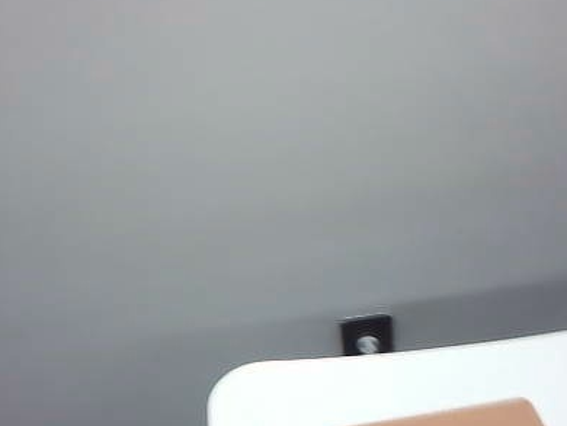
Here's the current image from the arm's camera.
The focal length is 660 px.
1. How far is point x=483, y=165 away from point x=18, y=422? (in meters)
About 0.887 m apart.
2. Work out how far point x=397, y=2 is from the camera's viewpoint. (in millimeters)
783 mm, roughly.
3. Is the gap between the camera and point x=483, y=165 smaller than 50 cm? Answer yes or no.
No.
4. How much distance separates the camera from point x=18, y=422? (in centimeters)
About 114.5 cm.
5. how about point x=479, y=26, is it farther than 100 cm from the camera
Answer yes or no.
No.
